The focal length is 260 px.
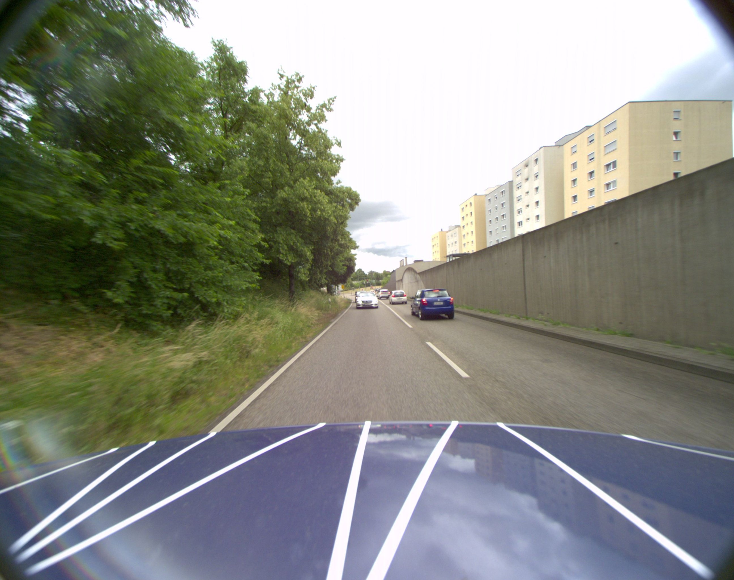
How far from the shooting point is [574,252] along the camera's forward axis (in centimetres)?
752

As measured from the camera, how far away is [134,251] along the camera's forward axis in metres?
5.83

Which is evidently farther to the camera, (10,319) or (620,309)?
(620,309)

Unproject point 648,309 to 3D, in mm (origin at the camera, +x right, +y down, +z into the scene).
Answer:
(6116, 367, 5638)

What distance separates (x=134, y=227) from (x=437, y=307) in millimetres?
9801

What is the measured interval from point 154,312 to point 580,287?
436 inches

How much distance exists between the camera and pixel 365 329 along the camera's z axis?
11081 mm

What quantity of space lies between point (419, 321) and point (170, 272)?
33.0 feet

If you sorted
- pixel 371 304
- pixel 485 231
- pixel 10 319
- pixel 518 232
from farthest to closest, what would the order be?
pixel 485 231, pixel 518 232, pixel 371 304, pixel 10 319

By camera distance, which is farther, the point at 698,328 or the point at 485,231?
the point at 485,231

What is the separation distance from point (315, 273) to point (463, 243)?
233ft

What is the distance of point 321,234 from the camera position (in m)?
13.5

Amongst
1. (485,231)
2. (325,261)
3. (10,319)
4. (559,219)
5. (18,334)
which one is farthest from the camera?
(485,231)

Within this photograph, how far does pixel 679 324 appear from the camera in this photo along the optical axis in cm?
505

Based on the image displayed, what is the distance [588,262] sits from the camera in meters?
7.08

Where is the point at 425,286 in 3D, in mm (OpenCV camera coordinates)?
(6320, -724, 28653)

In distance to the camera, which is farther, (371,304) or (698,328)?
(371,304)

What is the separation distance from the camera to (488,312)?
43.6 feet

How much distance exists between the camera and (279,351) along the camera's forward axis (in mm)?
7001

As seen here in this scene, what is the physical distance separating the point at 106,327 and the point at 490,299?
1394cm

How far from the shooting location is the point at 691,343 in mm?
4909

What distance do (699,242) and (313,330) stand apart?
11.1m

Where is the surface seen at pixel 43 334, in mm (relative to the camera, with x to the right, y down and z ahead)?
(-5505, 701, 4366)
